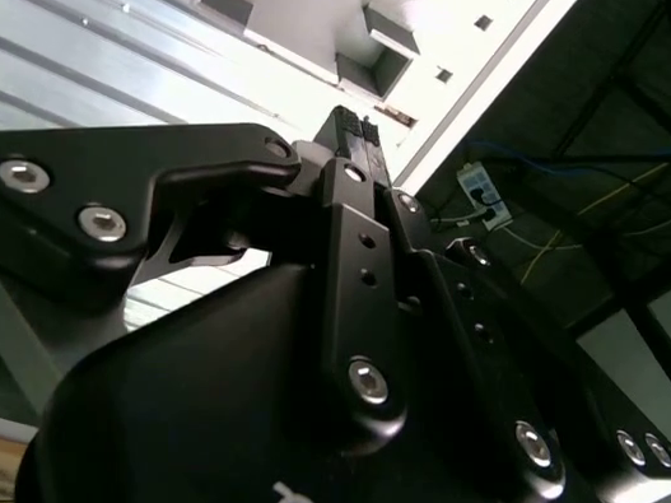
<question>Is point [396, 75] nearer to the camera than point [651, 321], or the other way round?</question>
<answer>point [396, 75]</answer>
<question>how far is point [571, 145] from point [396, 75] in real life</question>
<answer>47 inches</answer>
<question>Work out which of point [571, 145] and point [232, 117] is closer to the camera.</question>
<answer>point [232, 117]</answer>
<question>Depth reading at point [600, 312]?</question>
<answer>67 inches</answer>
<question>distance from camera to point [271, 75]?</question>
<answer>13 inches</answer>
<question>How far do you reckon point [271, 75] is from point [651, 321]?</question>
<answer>46 inches</answer>
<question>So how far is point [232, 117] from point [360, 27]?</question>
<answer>4 inches</answer>
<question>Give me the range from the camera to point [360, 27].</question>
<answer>12 inches</answer>
